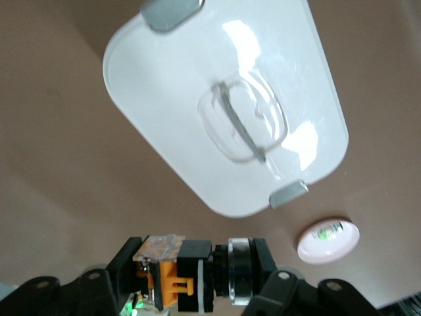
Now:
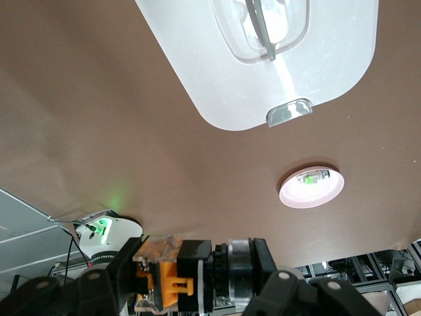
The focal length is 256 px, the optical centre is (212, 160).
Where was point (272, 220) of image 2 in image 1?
hidden
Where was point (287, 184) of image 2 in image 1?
[303, 242]
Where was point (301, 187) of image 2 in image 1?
[318, 243]
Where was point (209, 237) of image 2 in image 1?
hidden
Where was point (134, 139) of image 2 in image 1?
[151, 225]
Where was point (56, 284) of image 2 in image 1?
on the gripper
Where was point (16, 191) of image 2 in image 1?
hidden
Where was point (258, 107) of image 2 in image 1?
[260, 194]
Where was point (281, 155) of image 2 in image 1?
[290, 216]
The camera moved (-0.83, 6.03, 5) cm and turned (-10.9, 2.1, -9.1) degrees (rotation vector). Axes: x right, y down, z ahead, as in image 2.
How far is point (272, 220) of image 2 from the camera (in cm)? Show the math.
Match in image 1: hidden, so can't triangulate
Estimated depth ≈ 88.2 cm
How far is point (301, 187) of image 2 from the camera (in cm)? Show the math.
Match in image 1: (318, 243)
Lens distortion: small
With the camera's turn undone = (318, 243) rotated by (10.9, -2.1, 9.1) degrees = (293, 205)
Parallax in y = 205 - 187 = 18 px
Pixels from centre = 205 - 160 = 45 px
Depth = (focal length * move down - pixels from centre * move ahead) / parallax = (256 * 6.03 - 45 * 5) / 18 = (1543.68 - 225) / 18 = 1318.68 / 18 = 73.3 cm
